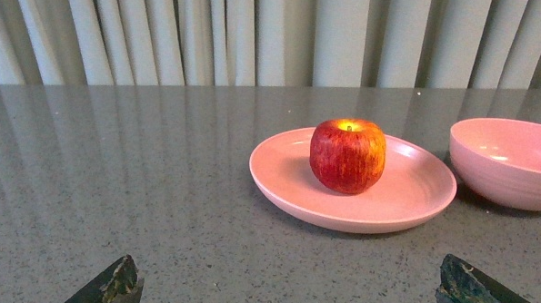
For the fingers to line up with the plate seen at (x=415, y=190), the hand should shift 0.153 m to the right.
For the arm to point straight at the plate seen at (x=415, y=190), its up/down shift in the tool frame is 0.112 m down.
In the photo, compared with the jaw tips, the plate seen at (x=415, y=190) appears higher.
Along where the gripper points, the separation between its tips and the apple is 0.211 m.
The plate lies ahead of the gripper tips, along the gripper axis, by 0.225 m.
